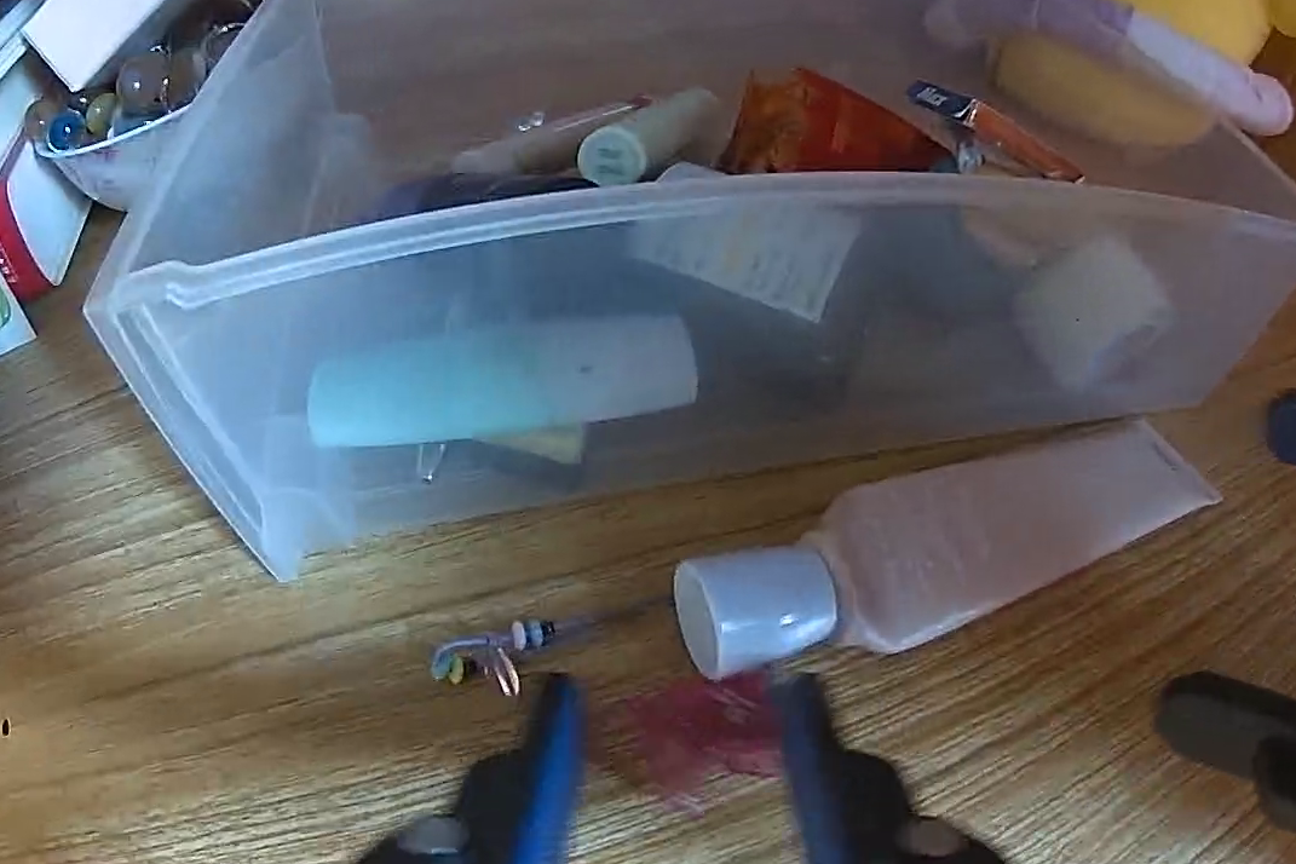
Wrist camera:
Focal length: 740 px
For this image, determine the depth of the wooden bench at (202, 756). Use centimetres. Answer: 11.6
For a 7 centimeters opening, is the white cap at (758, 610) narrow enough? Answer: Yes
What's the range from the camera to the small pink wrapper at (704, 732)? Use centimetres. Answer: 12.8
